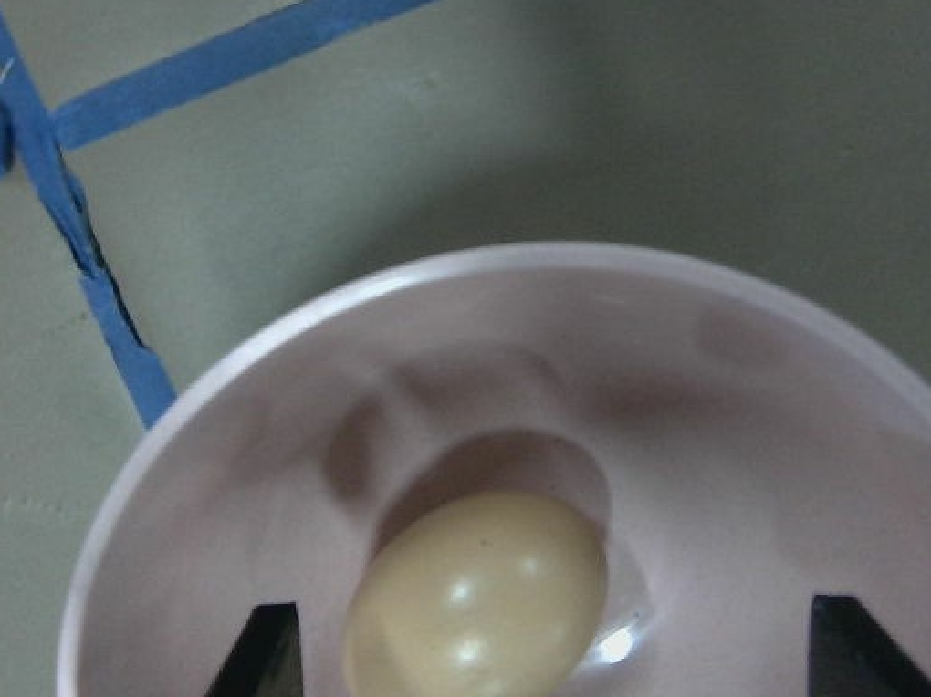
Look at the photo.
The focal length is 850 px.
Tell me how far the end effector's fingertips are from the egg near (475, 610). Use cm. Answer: About 1.4 centimeters.
